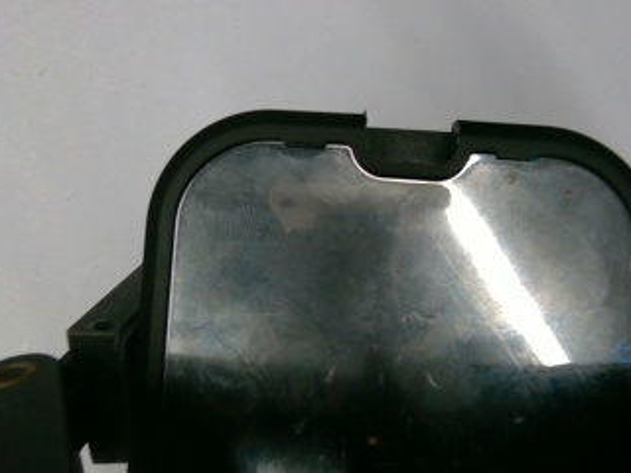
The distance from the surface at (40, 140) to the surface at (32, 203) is 1.1 inches.
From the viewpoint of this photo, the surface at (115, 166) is 7.0 inches away.
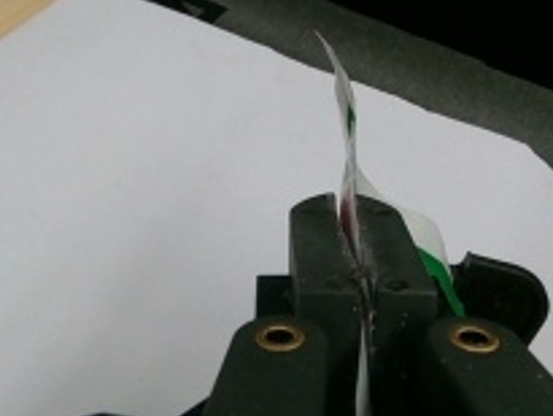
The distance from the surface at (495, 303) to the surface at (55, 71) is 14.7 inches.
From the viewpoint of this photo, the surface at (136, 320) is 12.8 inches away.
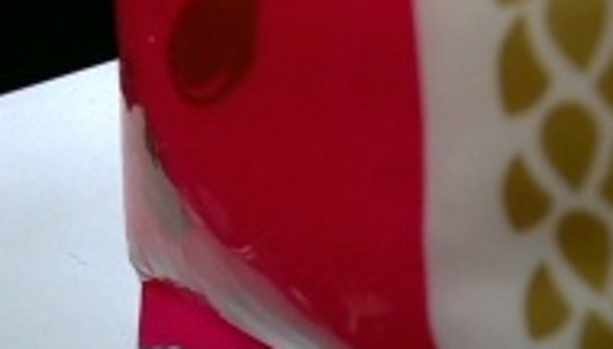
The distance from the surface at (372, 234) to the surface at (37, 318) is 8.3 inches.
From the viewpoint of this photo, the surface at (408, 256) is 2.5 inches away.
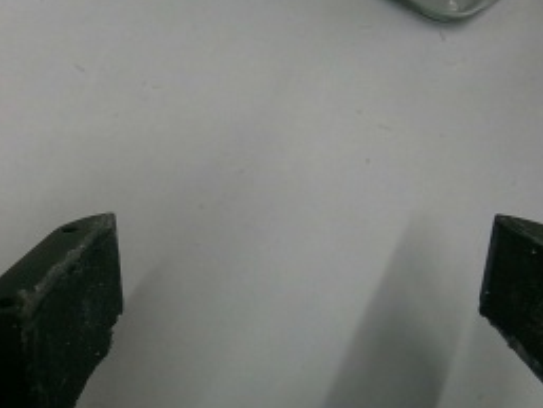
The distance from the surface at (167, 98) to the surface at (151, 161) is 1.0 inches.
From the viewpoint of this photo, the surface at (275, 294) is 4.5 inches away.
